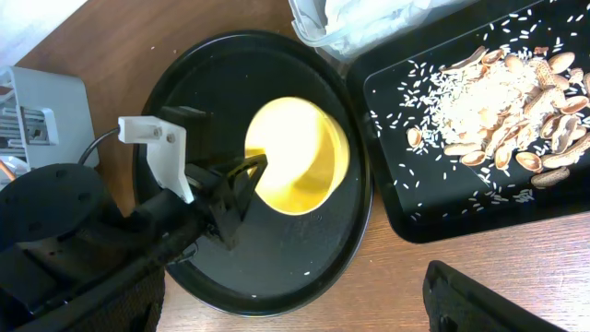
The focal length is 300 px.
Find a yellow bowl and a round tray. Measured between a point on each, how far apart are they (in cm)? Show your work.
Yellow bowl: at (300, 151), depth ≈ 33.4 cm
Round tray: at (304, 267), depth ≈ 36.2 cm
Gap across the image ≈ 13.9 cm
Depth gap = 36.2 − 33.4 = 2.8 cm
Distance = √(gap across the image² + depth gap²) = √(13.9² + 2.8²) = 14.2 cm
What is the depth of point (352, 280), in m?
0.341
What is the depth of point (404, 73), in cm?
31.0
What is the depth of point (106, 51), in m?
0.514
